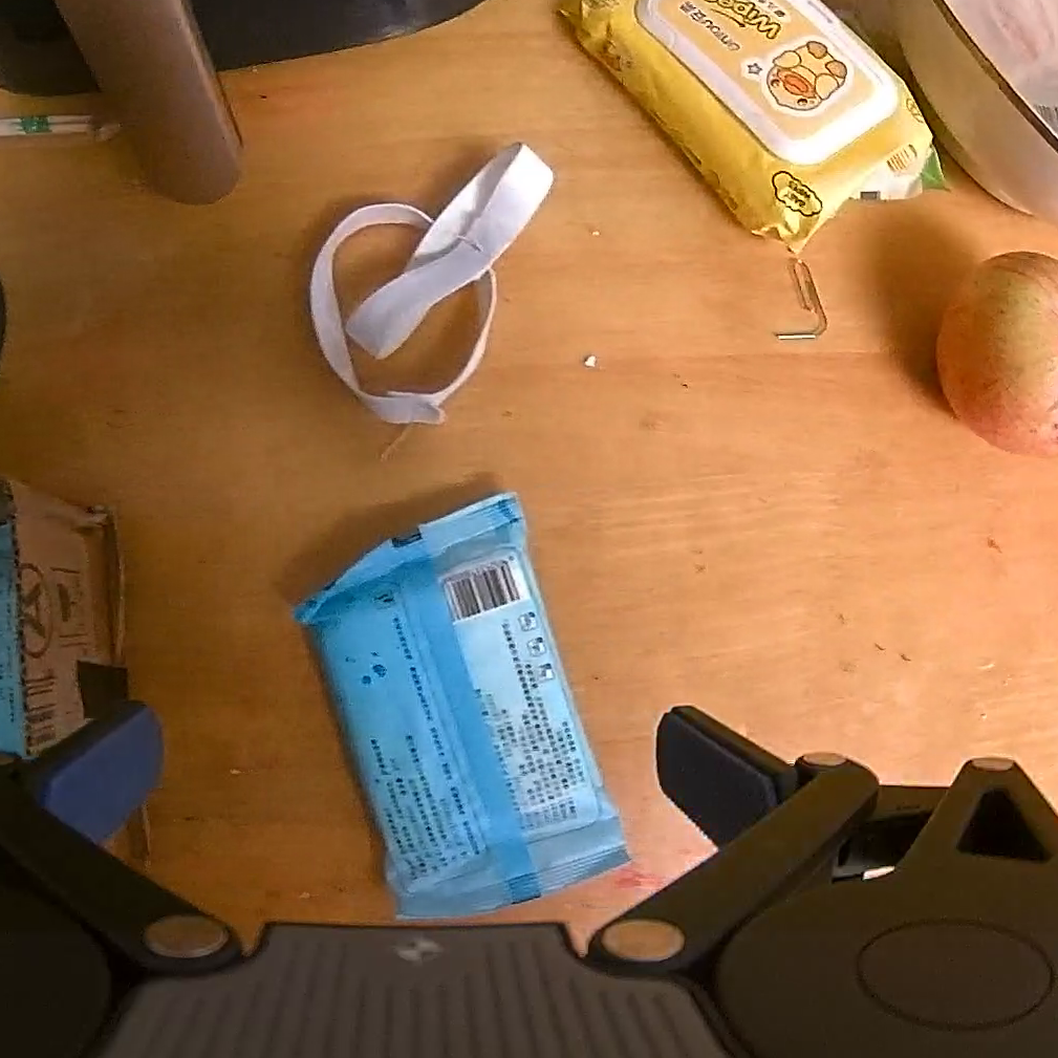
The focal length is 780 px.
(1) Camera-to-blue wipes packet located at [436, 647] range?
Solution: 236 millimetres.
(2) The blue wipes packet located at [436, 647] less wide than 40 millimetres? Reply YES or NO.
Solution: NO.
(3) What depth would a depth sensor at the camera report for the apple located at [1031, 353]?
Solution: 198 millimetres.
